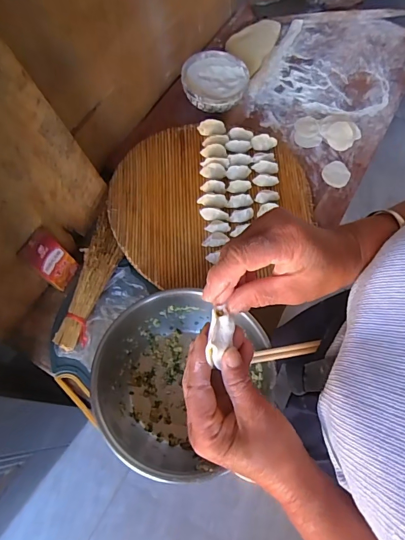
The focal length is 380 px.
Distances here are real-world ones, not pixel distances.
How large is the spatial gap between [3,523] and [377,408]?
3.771 ft

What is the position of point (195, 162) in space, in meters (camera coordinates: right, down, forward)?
(-0.015, -0.225, 0.794)

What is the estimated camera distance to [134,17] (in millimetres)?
729

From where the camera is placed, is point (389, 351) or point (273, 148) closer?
point (389, 351)

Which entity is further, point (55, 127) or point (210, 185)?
point (210, 185)

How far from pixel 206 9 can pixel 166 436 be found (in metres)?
0.943

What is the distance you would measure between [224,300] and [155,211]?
468 mm

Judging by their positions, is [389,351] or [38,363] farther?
[38,363]

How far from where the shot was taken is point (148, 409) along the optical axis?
63.9 cm

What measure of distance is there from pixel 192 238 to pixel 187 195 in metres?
0.096

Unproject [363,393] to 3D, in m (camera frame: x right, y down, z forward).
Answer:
(0.097, 0.075, 0.230)

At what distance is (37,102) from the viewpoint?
55.9 centimetres

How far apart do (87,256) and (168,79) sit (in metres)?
0.472

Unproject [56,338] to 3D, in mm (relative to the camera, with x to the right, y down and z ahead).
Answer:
(-246, 116, 639)

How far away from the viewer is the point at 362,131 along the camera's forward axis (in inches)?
33.49

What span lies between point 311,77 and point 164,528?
1.253m

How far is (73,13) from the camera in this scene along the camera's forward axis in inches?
23.92

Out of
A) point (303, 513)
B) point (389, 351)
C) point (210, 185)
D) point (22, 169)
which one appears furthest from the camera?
point (210, 185)

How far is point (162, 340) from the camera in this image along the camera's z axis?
0.680 m

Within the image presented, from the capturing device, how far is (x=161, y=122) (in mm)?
847

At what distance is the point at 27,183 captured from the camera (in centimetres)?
60.2

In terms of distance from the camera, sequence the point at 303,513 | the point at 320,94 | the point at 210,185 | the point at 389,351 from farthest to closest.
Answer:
the point at 320,94
the point at 210,185
the point at 303,513
the point at 389,351

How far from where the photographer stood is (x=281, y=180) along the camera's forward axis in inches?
30.37
